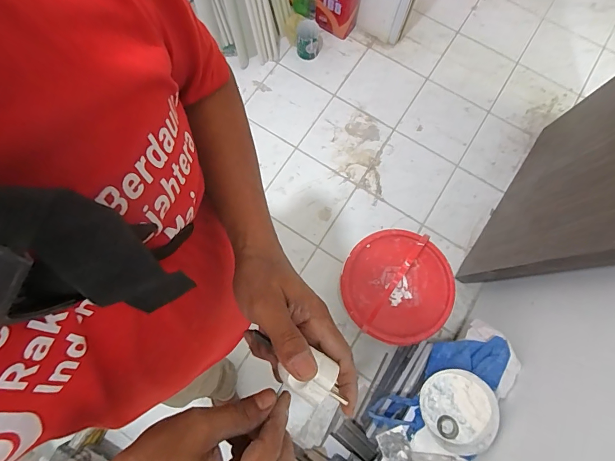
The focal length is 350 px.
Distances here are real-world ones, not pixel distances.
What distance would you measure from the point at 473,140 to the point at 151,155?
156.7 cm

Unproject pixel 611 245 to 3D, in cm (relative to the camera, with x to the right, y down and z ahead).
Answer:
(57.0, 2.6, 66.3)

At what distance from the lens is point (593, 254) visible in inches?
27.78

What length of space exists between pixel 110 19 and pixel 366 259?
898 millimetres

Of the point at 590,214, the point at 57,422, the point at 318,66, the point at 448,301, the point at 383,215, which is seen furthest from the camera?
the point at 318,66

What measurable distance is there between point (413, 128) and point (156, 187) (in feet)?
4.788

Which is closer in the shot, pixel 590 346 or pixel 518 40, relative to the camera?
pixel 590 346

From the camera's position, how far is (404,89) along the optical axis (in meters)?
1.563

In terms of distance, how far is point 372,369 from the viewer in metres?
1.318

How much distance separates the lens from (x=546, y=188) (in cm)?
116.3

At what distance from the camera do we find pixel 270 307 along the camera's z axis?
27.5cm

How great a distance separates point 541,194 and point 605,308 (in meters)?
0.486

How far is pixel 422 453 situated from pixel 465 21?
183.7 centimetres

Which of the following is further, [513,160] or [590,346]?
[513,160]

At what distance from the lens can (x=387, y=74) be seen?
61.80 inches

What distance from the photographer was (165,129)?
8.75 inches

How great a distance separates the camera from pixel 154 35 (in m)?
0.210

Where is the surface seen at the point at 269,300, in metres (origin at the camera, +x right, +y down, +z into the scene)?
(-0.030, 0.054, 0.278)

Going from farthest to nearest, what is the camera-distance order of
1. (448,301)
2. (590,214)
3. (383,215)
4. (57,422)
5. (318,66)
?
(318,66) > (383,215) > (448,301) > (590,214) > (57,422)

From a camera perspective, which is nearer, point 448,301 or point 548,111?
point 448,301

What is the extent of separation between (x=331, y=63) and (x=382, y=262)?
1.037 metres

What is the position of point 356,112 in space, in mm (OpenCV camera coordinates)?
(216, -523, 1521)

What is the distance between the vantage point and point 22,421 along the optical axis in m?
0.208
